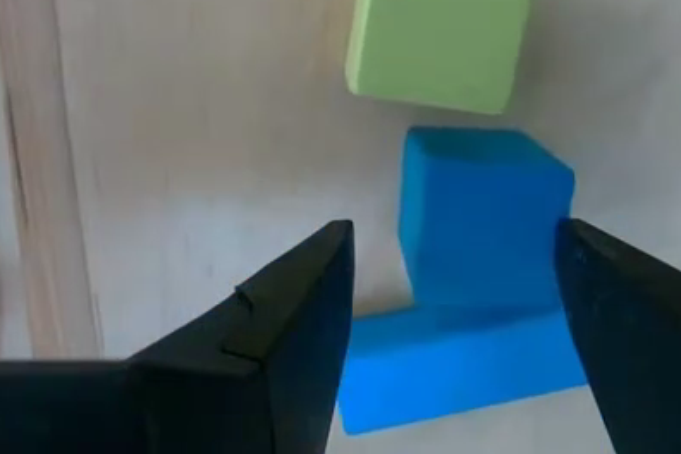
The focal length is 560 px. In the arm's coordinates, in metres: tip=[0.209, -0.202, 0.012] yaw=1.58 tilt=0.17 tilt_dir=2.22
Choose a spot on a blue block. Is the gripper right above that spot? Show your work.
Blue block: pixel (485, 188)
Going straight down, the gripper lands at: (462, 247)
Error right in the image ≈ 0.004 m
Error up in the image ≈ 0.012 m
Image right, in the arm's axes = (cos(yaw), sin(yaw)) = (cos(1.58), sin(1.58)) = (-0.009, 1.000)
Image up, in the arm's axes = (-sin(yaw), cos(yaw)) = (-1.000, -0.009)
Move = error right * image right + error up * image up = 0.004 * (-0.009, 1.000) + 0.012 * (-1.000, -0.009) = (-0.012, 0.004) m
Target = tip + move = (0.209, -0.202) + (-0.012, 0.004) = (0.197, -0.198) m
Length of the move = sqrt((-0.012)^2 + 0.004^2) = 0.013 m
Lined up (within 0.02 m)? 0.013 < 0.02, so yes
